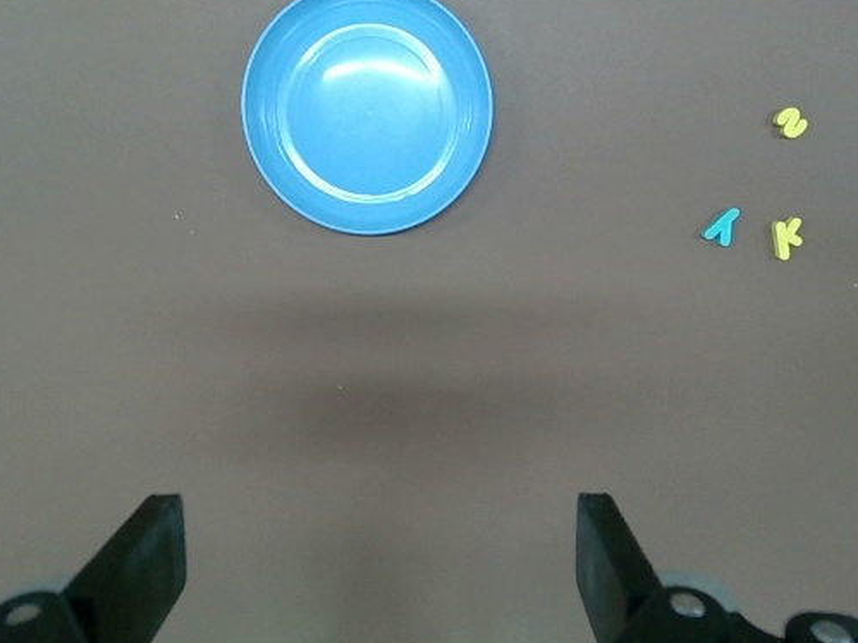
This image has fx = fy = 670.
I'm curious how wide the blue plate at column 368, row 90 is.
Best guess: 0.198 m.
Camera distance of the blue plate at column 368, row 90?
Somewhere near 0.537 m.
